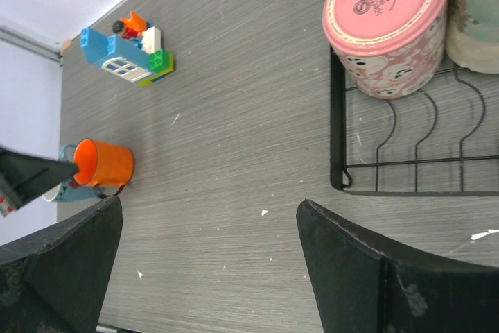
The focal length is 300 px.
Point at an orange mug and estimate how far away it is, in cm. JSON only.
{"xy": [102, 159], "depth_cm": 53.6}
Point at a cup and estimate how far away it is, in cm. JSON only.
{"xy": [68, 192], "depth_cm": 57.6}
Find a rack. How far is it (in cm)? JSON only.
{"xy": [421, 145], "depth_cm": 31.5}
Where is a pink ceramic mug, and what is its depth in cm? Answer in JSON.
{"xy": [384, 34], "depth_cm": 22.1}
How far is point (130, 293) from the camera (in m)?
0.559
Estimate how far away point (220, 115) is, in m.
0.484
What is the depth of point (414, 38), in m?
0.214
